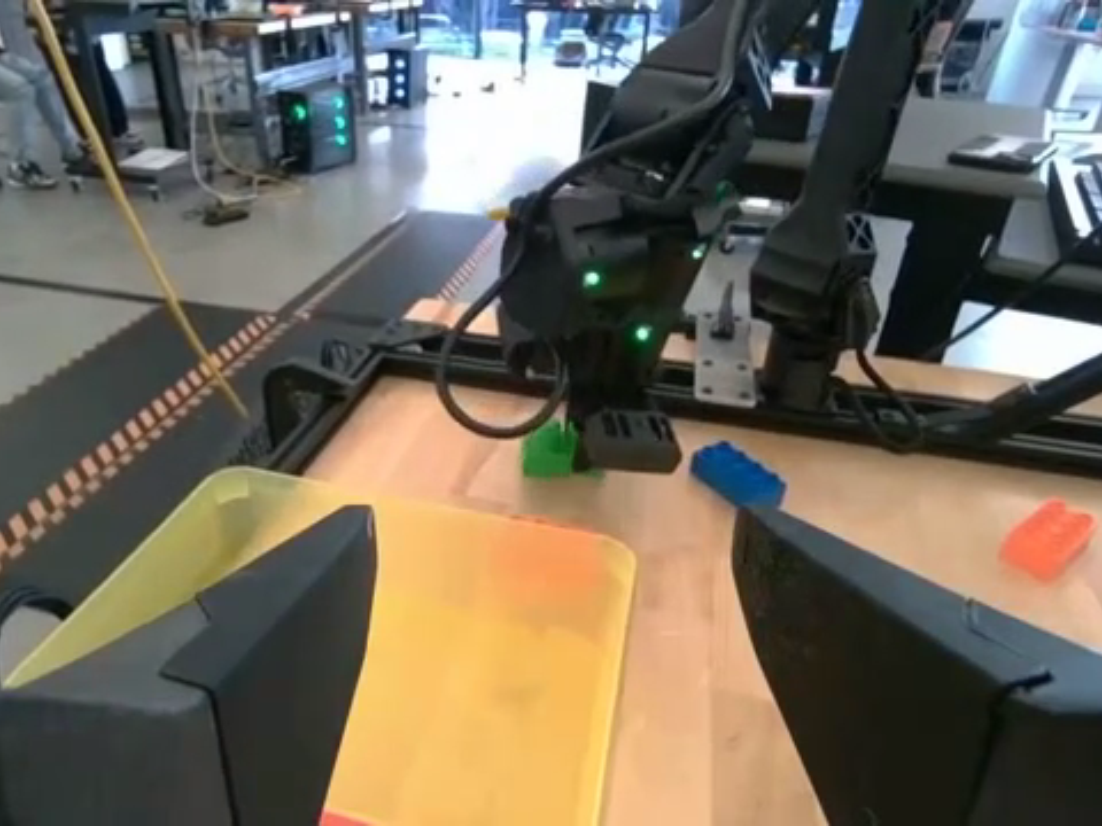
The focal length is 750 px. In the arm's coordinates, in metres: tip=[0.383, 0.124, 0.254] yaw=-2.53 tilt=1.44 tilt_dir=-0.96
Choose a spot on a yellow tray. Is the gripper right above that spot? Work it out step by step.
Yellow tray: at (474, 746)
Where the gripper would land: below the picture
Error right in the picture: about -0.015 m
Error up in the picture: about 0.160 m
Picture right, in the arm's axes = (cos(yaw), sin(yaw)) = (cos(-2.53), sin(-2.53)) = (-0.819, -0.574)
Picture up, in the arm's axes = (-sin(yaw), cos(yaw)) = (0.574, -0.819)
Move = error right * picture right + error up * picture up = -0.015 * (-0.819, -0.574) + 0.160 * (0.574, -0.819) = (0.104, -0.122) m
Goal = tip + move = (0.383, 0.124) + (0.104, -0.122) = (0.487, 0.002) m
Distance to move = sqrt(0.104^2 + (-0.122)^2) = 0.160 m
Lined up (within 0.02 m)? 0.160 >= 0.02, so no
